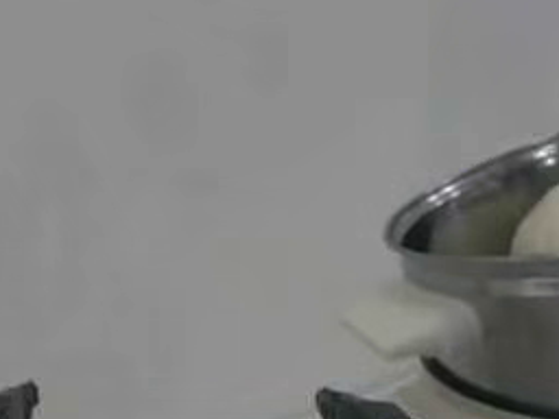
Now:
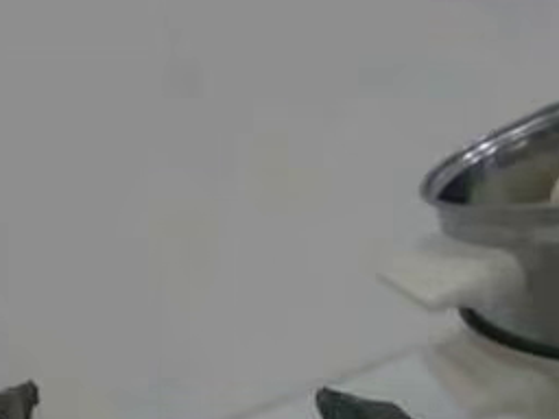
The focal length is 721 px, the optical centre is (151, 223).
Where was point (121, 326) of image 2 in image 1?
[86, 353]
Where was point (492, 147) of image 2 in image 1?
[456, 190]
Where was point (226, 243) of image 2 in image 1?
[194, 273]
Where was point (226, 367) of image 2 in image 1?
[190, 398]
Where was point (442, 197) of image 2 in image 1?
[404, 242]
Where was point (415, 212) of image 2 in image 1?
[383, 248]
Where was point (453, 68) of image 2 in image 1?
[423, 107]
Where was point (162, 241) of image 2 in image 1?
[130, 269]
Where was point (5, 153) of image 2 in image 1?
out of view
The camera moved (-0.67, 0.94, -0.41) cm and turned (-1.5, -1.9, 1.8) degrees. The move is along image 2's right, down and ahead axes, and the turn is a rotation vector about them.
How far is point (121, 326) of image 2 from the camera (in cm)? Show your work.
Match in image 1: (86, 353)
Lens distortion: small
With the camera's turn undone = (86, 353) rotated by (1.5, 1.9, -1.8) degrees = (114, 335)
Parallax in y = 335 - 326 = 9 px, too small to triangulate
Estimated depth ≈ 73.3 cm
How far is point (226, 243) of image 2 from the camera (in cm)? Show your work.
Match in image 1: (194, 273)
Lens distortion: small
With the camera's turn undone = (194, 273) rotated by (1.5, 1.9, -1.8) degrees = (219, 252)
Parallax in y = 252 - 243 = 9 px, too small to triangulate
Estimated depth ≈ 71.7 cm
